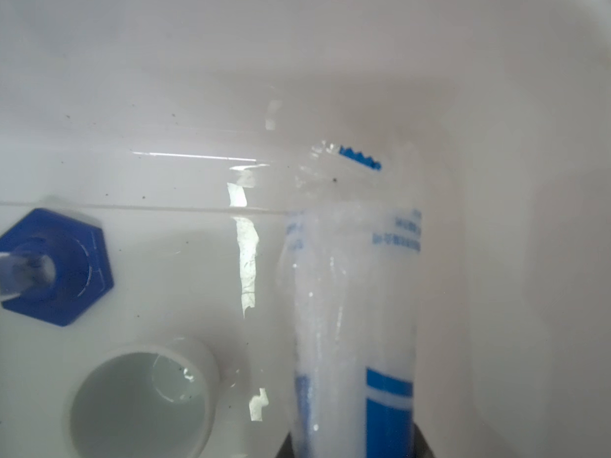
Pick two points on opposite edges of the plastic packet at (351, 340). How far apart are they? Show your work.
Actual span ~ 2.7 cm
Endpoints: (296, 340), (414, 342)
Span in pixels = sqrt((414 - 296)**2 + (342 - 340)**2) = 118 px
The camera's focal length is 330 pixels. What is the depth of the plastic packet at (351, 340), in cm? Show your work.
Distance = focal length * actual span / span in pixels = 330 * 2.7 / 118 = 7.6 cm
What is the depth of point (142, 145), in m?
0.139
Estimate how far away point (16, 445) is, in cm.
13.6
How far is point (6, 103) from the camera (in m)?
0.130
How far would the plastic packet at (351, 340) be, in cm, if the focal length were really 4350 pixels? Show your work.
Distance = focal length * actual span / span in pixels = 4350 * 2.7 / 118 = 99.5 cm
